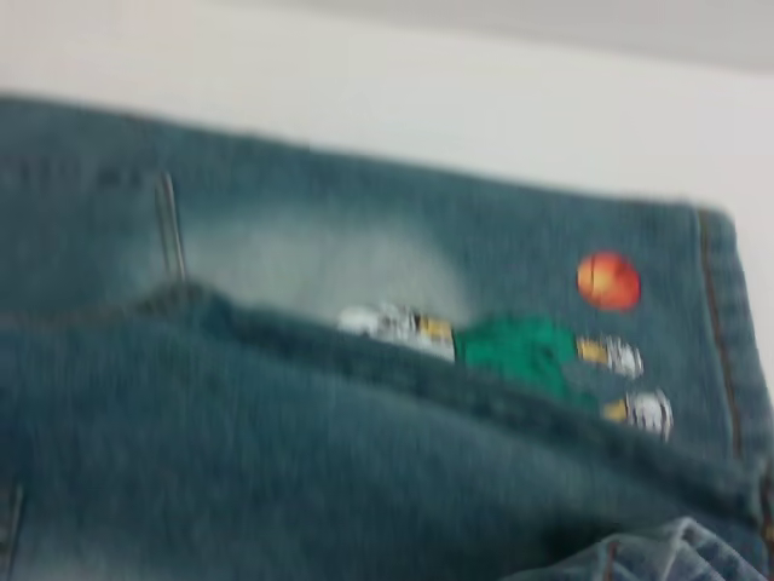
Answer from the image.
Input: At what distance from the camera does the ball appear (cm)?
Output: 32.6 cm
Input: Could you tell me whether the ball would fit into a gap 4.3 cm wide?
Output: yes
